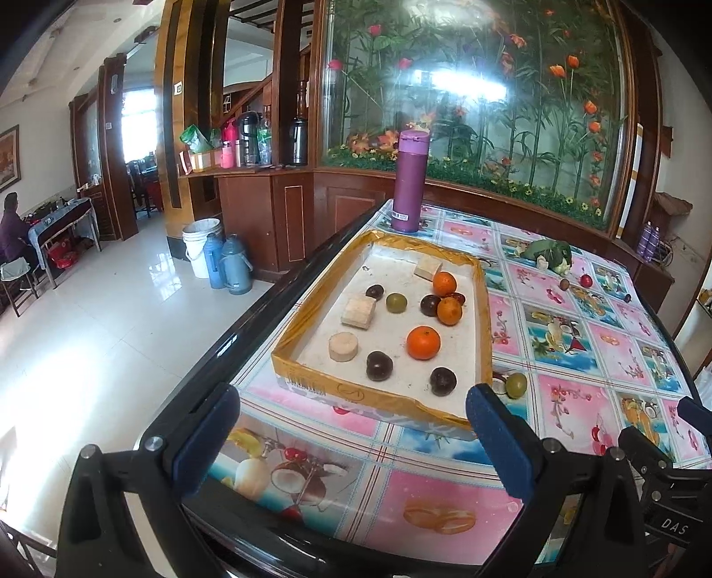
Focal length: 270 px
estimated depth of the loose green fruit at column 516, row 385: 0.23 m
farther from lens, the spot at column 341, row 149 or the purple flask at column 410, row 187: the spot at column 341, row 149
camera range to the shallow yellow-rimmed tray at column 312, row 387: 0.22 m
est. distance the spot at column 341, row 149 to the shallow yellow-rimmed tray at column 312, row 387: 1.49 m
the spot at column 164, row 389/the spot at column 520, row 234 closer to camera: the spot at column 520, row 234
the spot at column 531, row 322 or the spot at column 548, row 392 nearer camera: the spot at column 548, row 392
